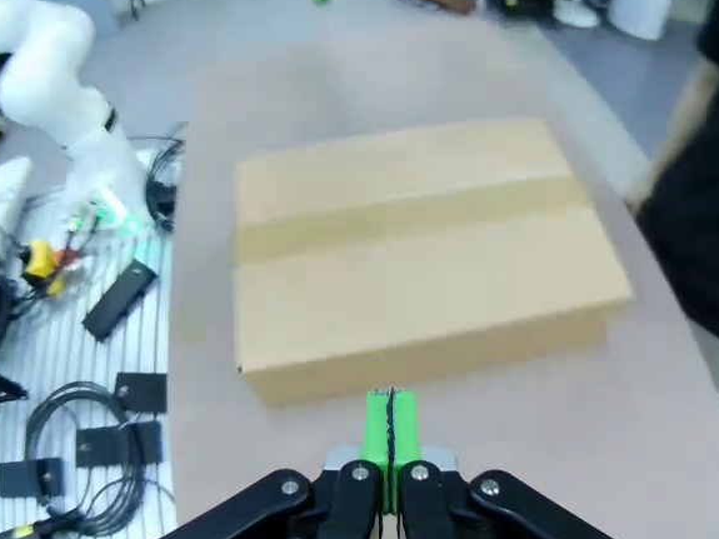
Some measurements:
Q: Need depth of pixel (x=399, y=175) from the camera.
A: Around 0.443 m.
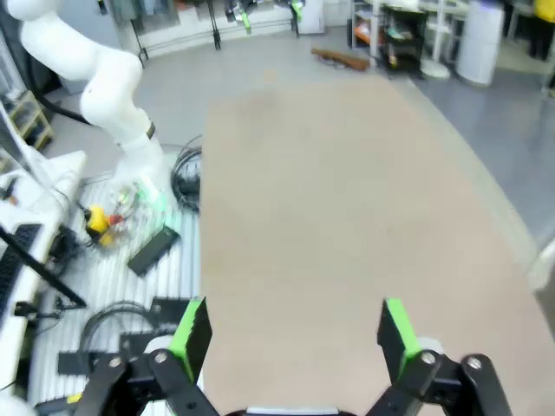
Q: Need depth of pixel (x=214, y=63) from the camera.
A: Around 3.210 m.
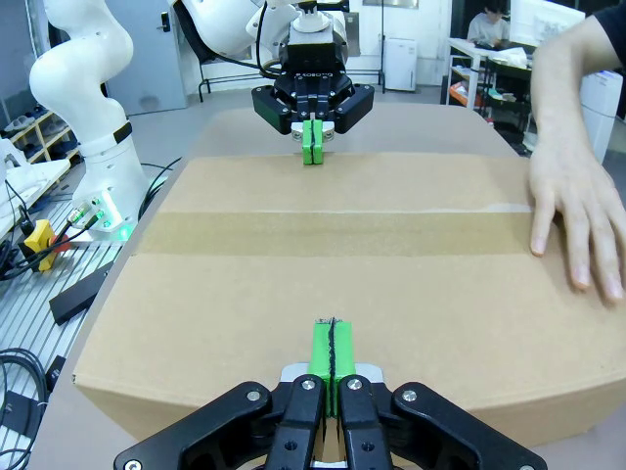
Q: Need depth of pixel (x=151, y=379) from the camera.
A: Around 0.153 m.
